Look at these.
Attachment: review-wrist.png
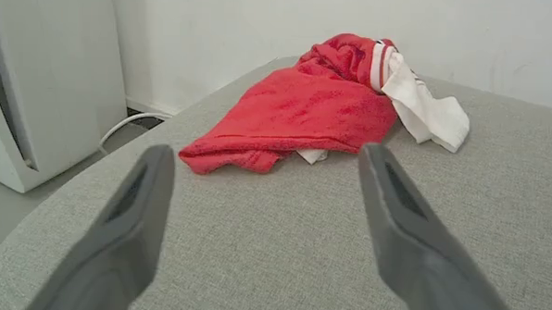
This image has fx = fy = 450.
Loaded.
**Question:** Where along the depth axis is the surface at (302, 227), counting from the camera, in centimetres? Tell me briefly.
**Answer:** Roughly 33.1 cm from the viewpoint.

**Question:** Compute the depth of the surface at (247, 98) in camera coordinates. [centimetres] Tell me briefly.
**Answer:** Roughly 47.5 cm.

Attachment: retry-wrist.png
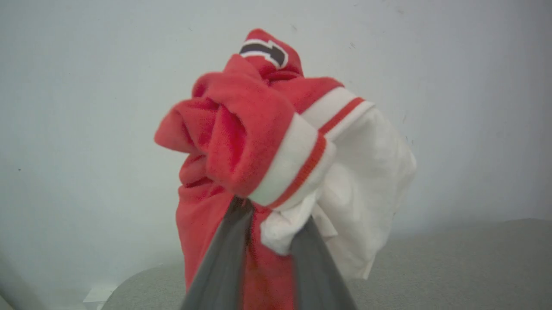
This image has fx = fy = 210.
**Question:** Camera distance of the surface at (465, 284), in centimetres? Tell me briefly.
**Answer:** Roughly 37.0 cm.

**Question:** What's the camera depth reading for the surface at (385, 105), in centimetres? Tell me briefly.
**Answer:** I'd say 48.9 cm.

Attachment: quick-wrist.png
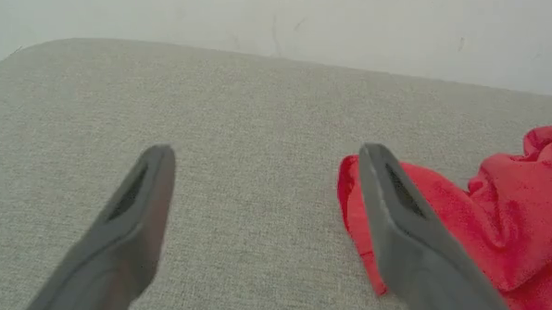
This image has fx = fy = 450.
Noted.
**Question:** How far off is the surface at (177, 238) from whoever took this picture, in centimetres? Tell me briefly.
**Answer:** The surface at (177, 238) sits about 27.5 cm away.

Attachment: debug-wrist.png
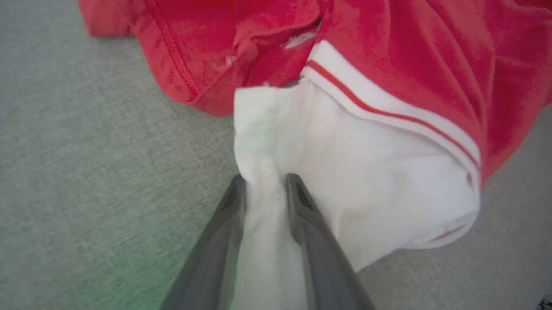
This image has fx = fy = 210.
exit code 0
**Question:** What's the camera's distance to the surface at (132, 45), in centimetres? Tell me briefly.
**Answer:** 10.7 cm or so.

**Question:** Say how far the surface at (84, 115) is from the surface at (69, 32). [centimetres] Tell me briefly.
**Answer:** Approximately 5.1 cm.

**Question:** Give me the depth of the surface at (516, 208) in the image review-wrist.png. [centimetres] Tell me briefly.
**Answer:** About 33.8 cm from the camera.

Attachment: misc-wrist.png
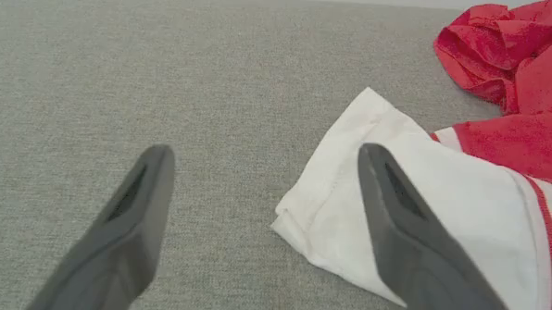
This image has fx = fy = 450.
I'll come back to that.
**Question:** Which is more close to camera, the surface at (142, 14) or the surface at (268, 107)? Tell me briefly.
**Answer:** Going with the surface at (268, 107).

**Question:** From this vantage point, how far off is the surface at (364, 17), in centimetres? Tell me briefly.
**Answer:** 41.5 cm, roughly.

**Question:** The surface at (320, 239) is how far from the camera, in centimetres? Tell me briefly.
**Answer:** The surface at (320, 239) sits about 21.2 cm away.

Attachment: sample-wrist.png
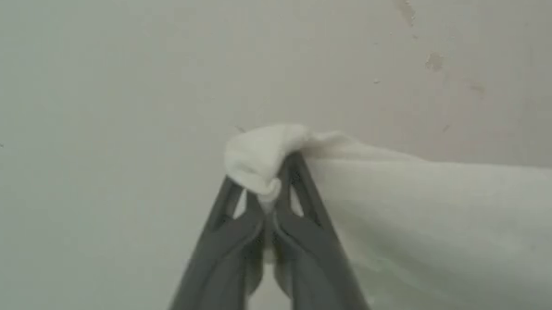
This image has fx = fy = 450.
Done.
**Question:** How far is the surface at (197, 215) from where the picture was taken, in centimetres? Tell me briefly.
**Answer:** Somewhere near 41.2 cm.

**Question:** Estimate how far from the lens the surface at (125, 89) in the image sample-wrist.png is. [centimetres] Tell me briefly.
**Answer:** About 38.7 cm.

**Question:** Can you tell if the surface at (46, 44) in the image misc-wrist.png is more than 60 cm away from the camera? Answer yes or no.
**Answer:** no

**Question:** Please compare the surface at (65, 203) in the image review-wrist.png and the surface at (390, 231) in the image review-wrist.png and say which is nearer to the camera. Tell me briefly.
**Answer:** The closer one is the surface at (390, 231) in the image review-wrist.png.

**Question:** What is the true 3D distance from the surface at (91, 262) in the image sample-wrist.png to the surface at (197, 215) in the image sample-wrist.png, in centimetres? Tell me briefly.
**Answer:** Estimated: 10.1 cm.

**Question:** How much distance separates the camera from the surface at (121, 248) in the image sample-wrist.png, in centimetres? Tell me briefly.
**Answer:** 40.8 cm or so.

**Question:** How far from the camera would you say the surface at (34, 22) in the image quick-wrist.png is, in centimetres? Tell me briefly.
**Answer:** Roughly 73.3 cm from the viewpoint.

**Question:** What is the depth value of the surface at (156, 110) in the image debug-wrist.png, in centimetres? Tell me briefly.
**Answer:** Depth: 9.8 cm.

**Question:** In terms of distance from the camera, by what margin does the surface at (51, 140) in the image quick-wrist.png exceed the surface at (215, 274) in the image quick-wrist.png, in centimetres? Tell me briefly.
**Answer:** Roughly 9.6 cm.

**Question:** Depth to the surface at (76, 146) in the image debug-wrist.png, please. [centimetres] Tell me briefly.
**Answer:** Close to 9.0 cm.

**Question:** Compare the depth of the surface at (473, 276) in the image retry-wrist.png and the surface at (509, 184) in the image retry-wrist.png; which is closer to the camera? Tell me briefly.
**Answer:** The surface at (473, 276) in the image retry-wrist.png.

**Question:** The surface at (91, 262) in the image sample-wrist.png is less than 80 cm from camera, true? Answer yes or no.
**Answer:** yes

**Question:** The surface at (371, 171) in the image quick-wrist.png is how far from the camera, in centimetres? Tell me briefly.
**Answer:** Depth: 10.0 cm.

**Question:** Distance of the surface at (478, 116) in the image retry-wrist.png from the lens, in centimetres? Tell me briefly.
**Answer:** Roughly 51.9 cm from the viewpoint.

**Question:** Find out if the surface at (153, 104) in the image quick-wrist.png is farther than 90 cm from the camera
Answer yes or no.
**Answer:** no

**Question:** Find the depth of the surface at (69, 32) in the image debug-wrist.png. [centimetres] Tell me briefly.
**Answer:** Approximately 10.3 cm.

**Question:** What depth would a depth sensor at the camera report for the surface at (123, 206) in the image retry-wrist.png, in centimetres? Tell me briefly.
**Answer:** I'd say 53.7 cm.

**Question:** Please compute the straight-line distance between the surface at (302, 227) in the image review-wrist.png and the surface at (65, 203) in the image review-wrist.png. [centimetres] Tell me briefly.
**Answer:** They're about 20.4 cm apart.

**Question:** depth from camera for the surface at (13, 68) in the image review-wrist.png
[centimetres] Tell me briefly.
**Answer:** 84.3 cm from the camera.

